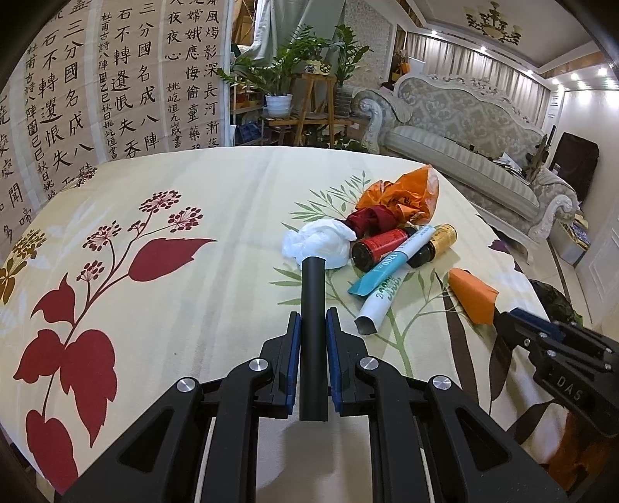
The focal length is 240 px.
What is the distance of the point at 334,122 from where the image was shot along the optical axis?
1.261 metres

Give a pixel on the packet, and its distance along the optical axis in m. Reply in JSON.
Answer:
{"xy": [472, 296], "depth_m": 0.161}

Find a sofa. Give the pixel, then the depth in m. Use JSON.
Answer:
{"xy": [464, 128], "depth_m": 1.539}

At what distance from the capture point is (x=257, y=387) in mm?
70

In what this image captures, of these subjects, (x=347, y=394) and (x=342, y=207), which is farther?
(x=342, y=207)

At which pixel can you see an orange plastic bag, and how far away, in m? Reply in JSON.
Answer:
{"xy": [402, 194], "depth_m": 0.217}

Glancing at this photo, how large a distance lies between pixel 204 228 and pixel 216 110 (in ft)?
3.344

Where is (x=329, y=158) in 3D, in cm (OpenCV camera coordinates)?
(2.8, -17.1, 37.4)

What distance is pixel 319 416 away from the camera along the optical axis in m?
0.091

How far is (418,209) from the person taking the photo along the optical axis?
20.8 cm

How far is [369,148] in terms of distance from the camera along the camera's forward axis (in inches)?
63.40

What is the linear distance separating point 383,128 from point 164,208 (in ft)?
5.551

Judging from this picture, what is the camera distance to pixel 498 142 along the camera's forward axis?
55.66 inches

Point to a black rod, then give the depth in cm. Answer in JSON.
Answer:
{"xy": [313, 294], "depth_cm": 13.2}

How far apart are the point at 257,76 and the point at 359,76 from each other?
262.2 cm

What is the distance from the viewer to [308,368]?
10.6 cm

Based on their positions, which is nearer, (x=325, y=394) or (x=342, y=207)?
(x=325, y=394)

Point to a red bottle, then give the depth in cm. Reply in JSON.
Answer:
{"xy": [381, 246], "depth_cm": 18.5}

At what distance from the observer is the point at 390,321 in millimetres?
161

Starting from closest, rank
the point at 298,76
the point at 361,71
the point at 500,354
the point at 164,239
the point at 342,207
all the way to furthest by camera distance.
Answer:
the point at 500,354 → the point at 164,239 → the point at 342,207 → the point at 298,76 → the point at 361,71

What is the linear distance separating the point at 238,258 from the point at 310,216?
0.092 m

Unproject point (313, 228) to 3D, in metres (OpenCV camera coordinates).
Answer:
(0.001, -0.023, 0.171)

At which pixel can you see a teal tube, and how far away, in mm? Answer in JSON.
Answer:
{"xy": [391, 263], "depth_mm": 172}
